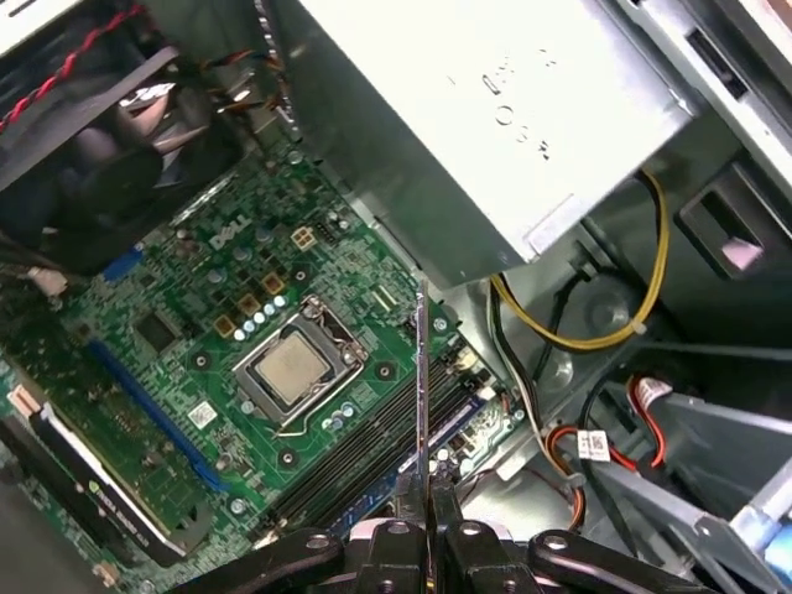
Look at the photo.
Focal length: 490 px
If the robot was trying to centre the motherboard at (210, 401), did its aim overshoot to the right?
Yes
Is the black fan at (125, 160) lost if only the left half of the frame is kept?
No
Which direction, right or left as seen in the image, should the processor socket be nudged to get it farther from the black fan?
Right
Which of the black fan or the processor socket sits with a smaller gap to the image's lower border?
The processor socket
